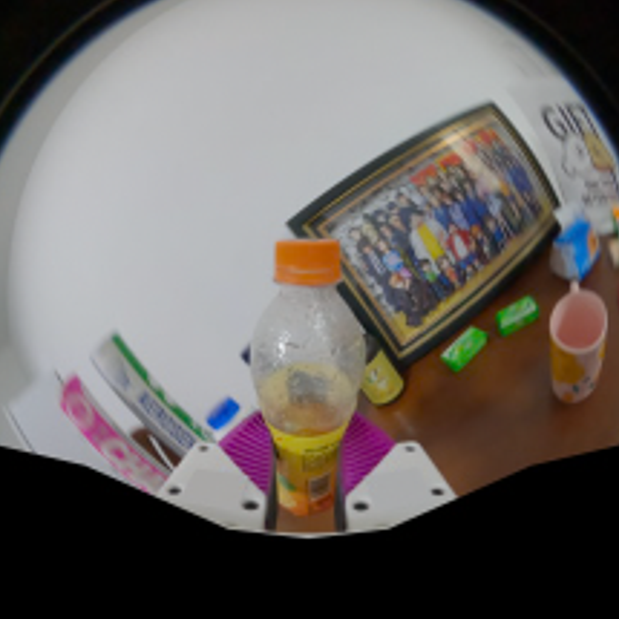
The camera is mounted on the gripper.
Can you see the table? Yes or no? Yes.
